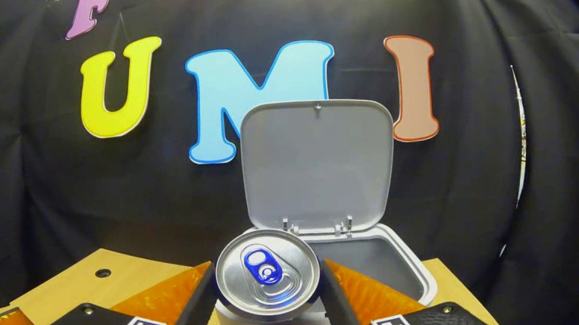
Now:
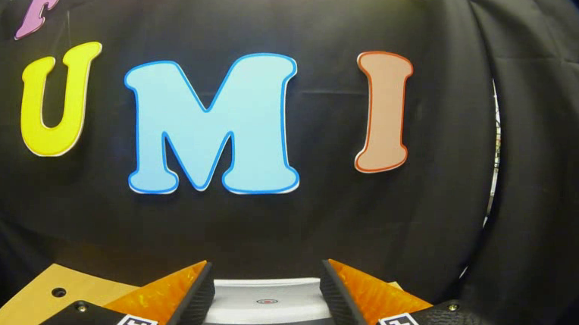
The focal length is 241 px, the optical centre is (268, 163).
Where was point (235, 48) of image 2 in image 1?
[279, 37]
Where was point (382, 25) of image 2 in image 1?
[401, 13]
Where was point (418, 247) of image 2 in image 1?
[459, 221]
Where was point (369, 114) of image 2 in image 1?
[400, 88]
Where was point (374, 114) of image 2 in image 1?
[405, 88]
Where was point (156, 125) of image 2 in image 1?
[216, 102]
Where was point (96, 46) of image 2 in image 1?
[156, 40]
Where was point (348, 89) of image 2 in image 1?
[379, 67]
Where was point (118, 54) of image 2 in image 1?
[176, 46]
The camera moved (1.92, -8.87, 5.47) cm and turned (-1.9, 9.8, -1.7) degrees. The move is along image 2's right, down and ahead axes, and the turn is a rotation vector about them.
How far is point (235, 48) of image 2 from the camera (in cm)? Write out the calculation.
In image 1: (279, 37)
Lens distortion: too large to triangulate
Estimated depth ≈ 41.1 cm
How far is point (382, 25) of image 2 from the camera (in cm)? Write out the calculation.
In image 1: (401, 13)
Lens distortion: too large to triangulate
Estimated depth ≈ 42.2 cm
